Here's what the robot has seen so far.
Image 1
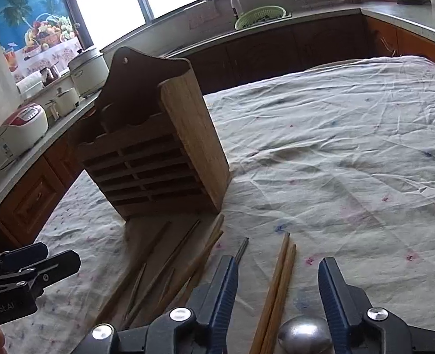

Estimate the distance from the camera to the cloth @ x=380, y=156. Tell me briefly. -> Somewhere near 0.240 m.
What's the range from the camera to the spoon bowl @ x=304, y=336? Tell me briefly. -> Roughly 0.141 m.
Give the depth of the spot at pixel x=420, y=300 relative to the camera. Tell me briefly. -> 0.123 m from the camera.
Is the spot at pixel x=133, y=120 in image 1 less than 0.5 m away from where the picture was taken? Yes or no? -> Yes
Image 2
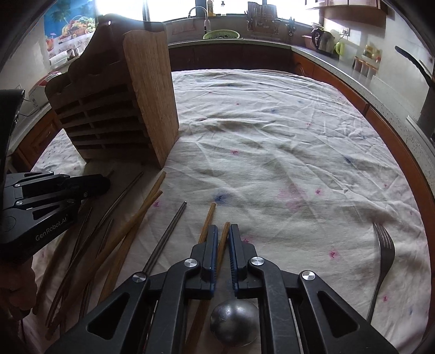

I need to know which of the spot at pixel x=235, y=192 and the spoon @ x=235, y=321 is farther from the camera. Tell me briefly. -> The spot at pixel x=235, y=192, I'd say.
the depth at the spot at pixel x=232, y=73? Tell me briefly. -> Estimated at 0.344 m.
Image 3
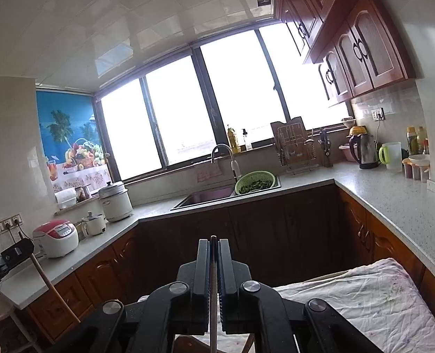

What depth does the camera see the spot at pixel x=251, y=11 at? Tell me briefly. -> Maybe 1.532 m.
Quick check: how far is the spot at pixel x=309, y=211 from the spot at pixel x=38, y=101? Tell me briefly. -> Approximately 2.457 m.
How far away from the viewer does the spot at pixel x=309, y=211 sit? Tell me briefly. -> 1.258 m or so.
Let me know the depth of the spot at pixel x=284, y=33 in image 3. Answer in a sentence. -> It's 1.741 m away.
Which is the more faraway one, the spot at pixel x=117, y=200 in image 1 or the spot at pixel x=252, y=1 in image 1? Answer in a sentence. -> The spot at pixel x=252, y=1 in image 1 is the more distant one.
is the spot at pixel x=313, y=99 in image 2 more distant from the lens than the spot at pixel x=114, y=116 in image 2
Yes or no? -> Yes
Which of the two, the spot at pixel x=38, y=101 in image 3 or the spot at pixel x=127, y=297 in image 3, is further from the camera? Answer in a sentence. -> That's the spot at pixel x=38, y=101 in image 3.
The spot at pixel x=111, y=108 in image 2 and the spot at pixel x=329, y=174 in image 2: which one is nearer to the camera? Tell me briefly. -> Going with the spot at pixel x=111, y=108 in image 2.
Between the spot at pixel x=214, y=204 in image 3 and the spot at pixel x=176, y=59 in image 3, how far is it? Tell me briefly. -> Straight line: 1.597 m.
